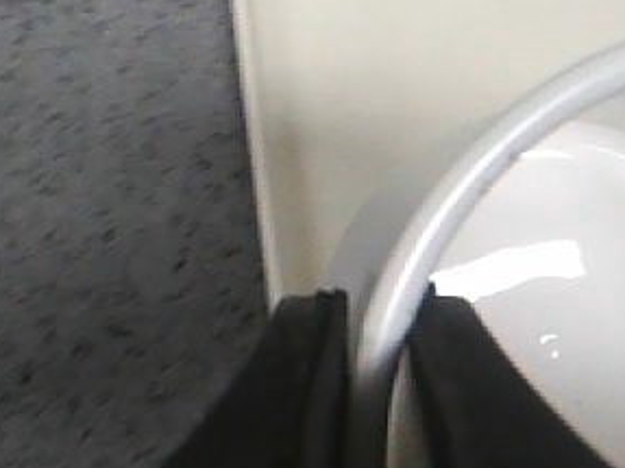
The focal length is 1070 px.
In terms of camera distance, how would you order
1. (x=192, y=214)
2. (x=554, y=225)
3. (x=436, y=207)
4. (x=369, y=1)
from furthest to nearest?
(x=369, y=1) → (x=192, y=214) → (x=554, y=225) → (x=436, y=207)

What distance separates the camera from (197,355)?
284 millimetres

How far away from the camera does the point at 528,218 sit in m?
0.187

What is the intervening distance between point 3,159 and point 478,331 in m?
0.204

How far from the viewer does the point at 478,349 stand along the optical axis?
10.6cm

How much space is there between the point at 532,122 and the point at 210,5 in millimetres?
205

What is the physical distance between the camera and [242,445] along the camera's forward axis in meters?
0.088

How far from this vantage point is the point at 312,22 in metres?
0.309

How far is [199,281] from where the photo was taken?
0.288m

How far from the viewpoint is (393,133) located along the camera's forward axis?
0.306 meters

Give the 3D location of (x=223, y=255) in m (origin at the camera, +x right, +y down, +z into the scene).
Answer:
(-0.024, 0.006, 0.291)

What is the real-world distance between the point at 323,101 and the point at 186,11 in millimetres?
47

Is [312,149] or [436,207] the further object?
[312,149]

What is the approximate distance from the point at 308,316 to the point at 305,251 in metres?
0.179

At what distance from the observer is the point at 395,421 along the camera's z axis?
12.0cm

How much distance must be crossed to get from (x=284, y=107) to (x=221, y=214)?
0.036 metres

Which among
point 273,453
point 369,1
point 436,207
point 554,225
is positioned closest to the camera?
point 273,453

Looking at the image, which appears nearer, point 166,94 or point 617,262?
point 617,262

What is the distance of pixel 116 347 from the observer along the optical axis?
28.1cm

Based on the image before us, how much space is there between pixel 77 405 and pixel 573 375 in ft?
0.447

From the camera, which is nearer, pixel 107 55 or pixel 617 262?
pixel 617 262

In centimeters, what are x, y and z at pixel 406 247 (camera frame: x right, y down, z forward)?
(1.0, 0.1, 11.5)

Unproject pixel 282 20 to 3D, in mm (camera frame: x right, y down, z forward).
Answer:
(-9, -62, 307)
